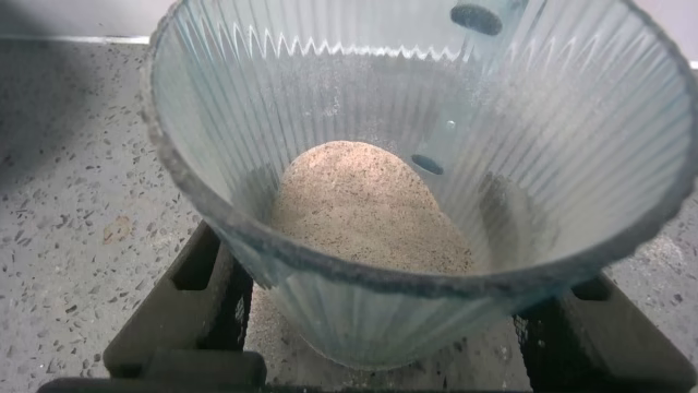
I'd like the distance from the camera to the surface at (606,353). Around 6.6 centimetres
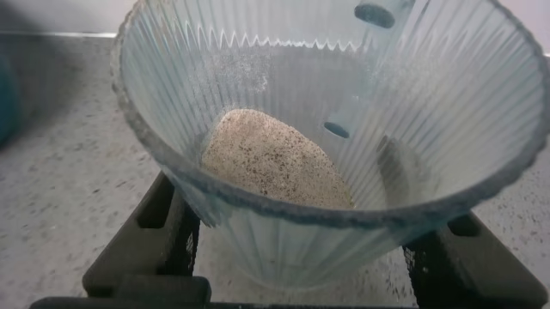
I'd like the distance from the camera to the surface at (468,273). Around 6.7 centimetres
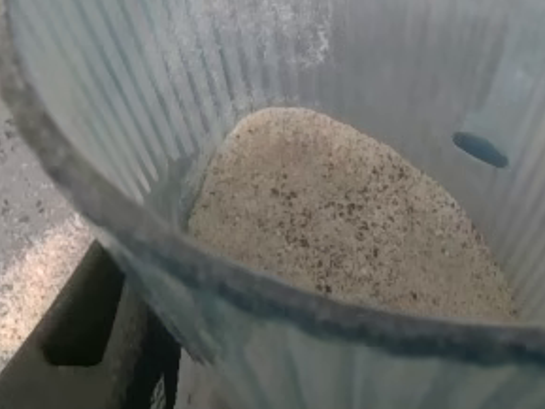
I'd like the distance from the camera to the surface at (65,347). Around 8.2 centimetres
